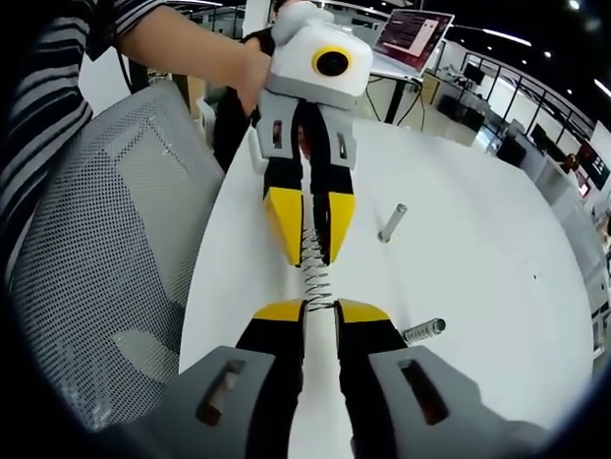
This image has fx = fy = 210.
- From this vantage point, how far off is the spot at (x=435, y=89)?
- Roughly 302.8 cm
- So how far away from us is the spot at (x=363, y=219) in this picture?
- Roughly 28.1 cm
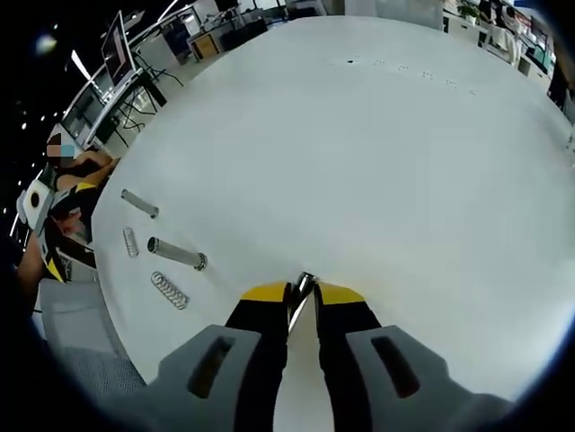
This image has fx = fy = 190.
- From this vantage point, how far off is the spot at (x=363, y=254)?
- Roughly 13.0 cm
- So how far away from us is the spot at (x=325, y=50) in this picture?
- Roughly 36.4 cm
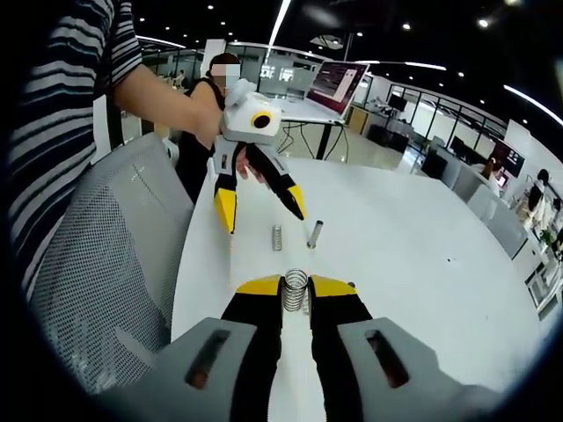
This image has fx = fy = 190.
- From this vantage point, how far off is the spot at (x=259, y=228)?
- Roughly 35.7 cm
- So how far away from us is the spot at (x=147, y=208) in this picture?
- Roughly 23.0 cm
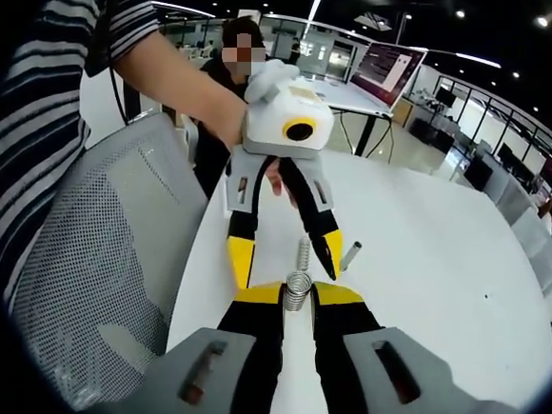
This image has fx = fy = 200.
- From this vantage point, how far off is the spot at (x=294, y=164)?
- Roughly 19.4 cm
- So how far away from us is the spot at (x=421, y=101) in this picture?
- Roughly 340.5 cm
